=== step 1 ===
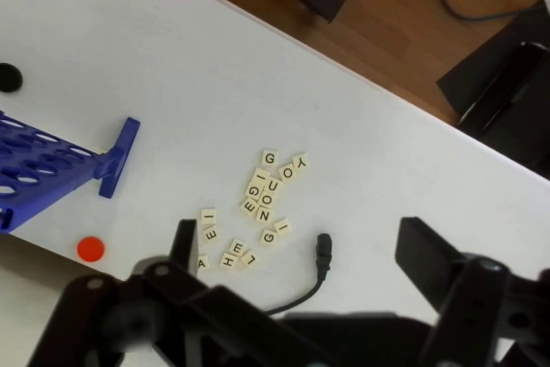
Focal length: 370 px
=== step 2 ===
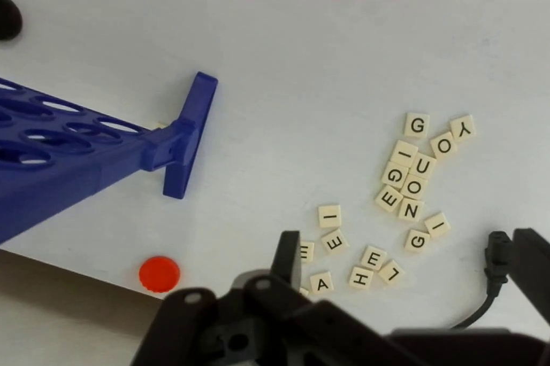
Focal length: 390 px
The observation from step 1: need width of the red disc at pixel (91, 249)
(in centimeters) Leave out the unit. 3.5
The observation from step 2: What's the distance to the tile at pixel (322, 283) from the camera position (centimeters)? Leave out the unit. 35.0
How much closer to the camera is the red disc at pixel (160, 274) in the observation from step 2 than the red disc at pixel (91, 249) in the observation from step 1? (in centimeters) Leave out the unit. 13.4
